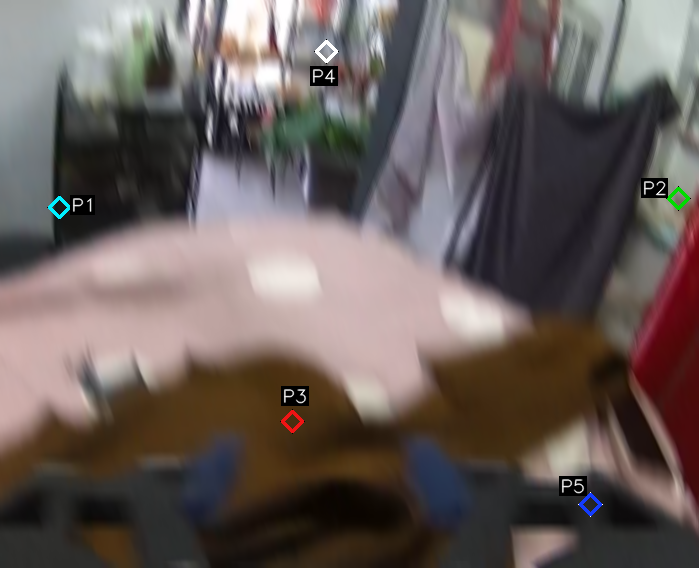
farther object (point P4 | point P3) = point P4
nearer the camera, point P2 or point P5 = point P5
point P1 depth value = 92 cm
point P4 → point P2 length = 382 cm
